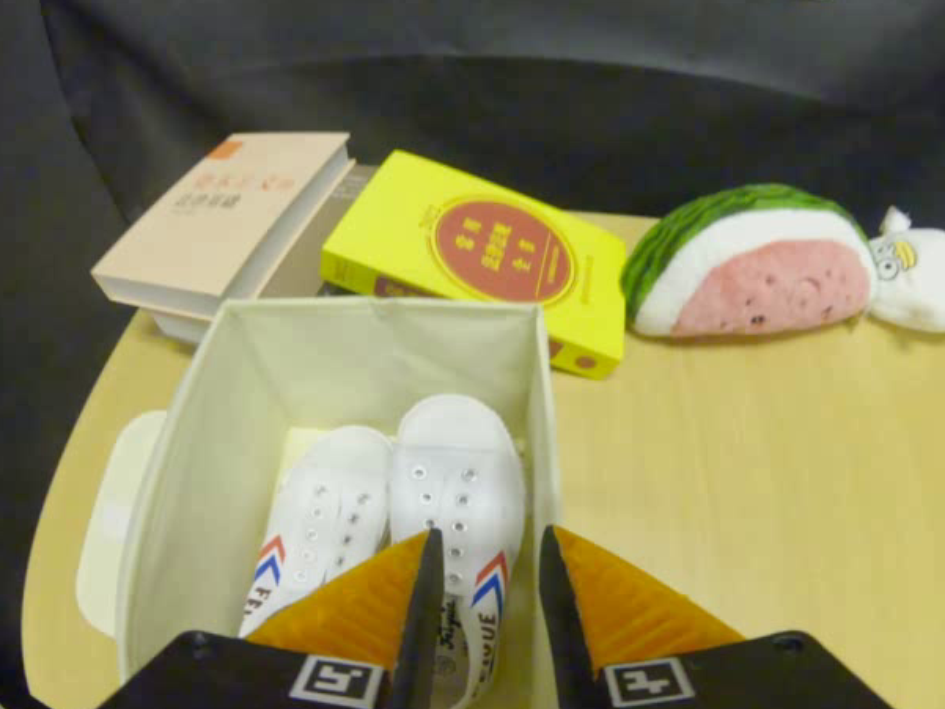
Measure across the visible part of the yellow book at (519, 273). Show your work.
Physical span ≈ 27.6 cm
Endpoints: (348, 209), (622, 312)
Apparent span = √((622 - 348)² + (312 - 209)²) = 293 px
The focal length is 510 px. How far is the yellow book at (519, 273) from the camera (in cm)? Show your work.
Depth = focal length · physical span / apparent span = 510 · 27.6 / 293 = 48.0 cm
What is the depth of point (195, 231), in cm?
39.8
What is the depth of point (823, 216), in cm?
41.2
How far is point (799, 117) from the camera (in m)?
0.554
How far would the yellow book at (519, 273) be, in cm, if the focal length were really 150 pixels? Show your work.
Depth = focal length · physical span / apparent span = 150 · 27.6 / 293 = 14.1 cm
